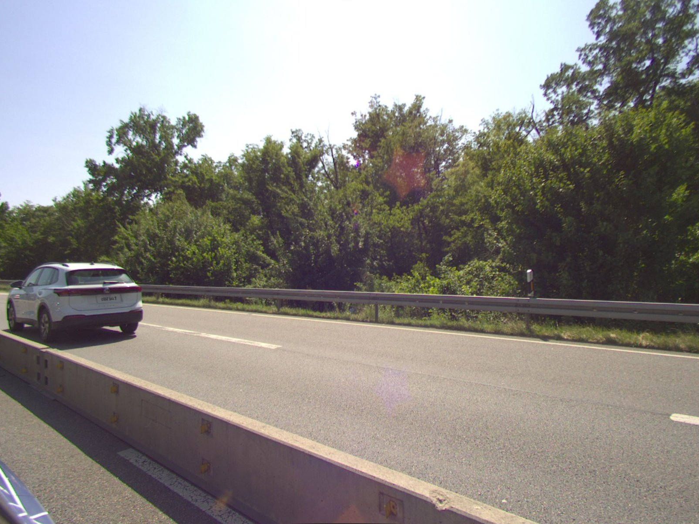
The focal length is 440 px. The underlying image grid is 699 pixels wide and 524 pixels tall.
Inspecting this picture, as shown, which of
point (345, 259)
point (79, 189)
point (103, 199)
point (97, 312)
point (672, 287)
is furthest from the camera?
point (79, 189)

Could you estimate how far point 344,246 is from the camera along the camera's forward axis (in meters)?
17.6

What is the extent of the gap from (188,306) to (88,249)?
49914 millimetres

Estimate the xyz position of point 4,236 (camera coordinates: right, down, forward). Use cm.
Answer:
(-4404, -310, 5550)

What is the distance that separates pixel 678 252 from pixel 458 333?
6388 mm

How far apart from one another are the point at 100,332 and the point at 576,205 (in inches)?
459

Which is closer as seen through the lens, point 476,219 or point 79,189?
point 476,219

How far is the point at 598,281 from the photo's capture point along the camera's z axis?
428 inches

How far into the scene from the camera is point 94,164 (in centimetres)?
4355

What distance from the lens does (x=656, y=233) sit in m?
11.2

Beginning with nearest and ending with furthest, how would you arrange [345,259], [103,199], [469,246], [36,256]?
1. [345,259]
2. [469,246]
3. [103,199]
4. [36,256]

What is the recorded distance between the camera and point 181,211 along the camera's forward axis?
89.5ft

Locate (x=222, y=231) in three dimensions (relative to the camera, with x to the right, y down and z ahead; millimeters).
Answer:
(-7084, -1640, 24221)

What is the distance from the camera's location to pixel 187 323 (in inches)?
324

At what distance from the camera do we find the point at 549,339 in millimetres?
8578

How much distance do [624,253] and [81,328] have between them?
1185cm

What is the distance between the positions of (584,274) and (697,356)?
14.5 feet

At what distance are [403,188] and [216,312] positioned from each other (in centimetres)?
1499

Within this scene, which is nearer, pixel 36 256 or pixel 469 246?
pixel 469 246

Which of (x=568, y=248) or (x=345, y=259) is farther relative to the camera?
(x=345, y=259)

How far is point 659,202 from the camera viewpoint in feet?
35.2

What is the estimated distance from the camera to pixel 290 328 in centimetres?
1104

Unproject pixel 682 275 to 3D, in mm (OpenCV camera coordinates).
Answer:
(9695, 394, 12706)
